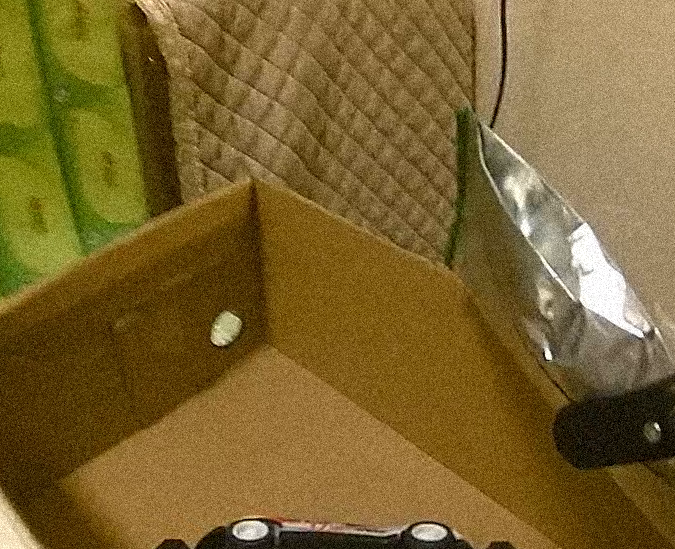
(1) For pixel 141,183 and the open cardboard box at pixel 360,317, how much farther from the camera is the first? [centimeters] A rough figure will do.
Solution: 20 centimeters
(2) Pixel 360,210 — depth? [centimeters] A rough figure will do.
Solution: 81 centimeters
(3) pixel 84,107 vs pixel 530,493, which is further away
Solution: Pixel 84,107
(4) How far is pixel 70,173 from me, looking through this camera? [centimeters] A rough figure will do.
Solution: 52 centimeters
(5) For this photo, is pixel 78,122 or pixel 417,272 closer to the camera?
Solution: Pixel 417,272
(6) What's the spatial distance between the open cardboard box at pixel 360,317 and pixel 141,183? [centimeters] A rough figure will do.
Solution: 29 centimeters
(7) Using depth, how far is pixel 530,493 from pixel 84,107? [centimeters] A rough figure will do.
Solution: 42 centimeters
